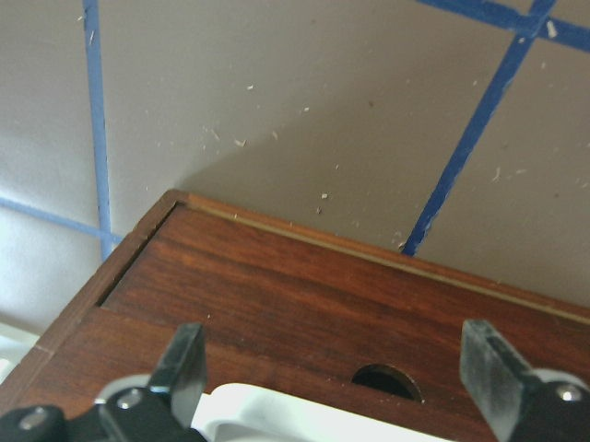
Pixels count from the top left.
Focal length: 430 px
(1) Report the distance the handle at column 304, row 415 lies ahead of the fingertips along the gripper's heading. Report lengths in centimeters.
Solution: around 0.6cm
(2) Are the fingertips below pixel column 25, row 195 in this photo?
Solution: yes
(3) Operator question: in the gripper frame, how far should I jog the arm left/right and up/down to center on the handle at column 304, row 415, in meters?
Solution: 0.011m left / 0.042m down
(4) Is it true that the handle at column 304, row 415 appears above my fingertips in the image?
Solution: no
